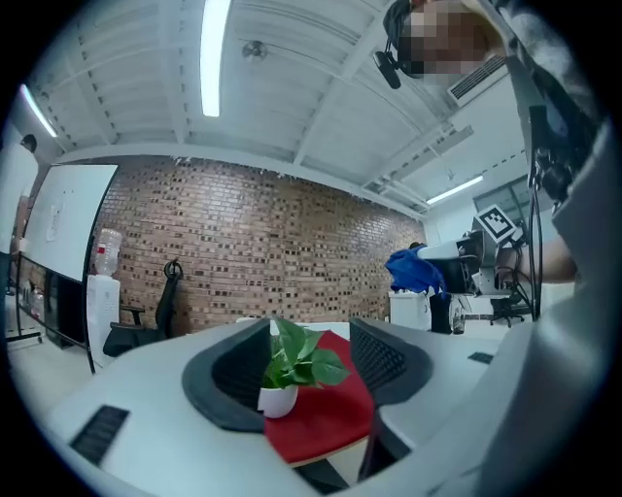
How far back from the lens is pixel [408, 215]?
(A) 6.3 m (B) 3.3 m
(B) 3.3 m
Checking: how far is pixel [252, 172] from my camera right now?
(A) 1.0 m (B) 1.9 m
(B) 1.9 m
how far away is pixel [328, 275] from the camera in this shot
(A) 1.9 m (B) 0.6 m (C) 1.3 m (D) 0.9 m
(A) 1.9 m
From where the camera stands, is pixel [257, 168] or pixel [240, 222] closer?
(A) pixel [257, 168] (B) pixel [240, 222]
(B) pixel [240, 222]
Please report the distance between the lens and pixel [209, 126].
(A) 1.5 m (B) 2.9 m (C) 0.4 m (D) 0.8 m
(A) 1.5 m
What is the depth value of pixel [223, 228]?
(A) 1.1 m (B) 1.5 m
(B) 1.5 m
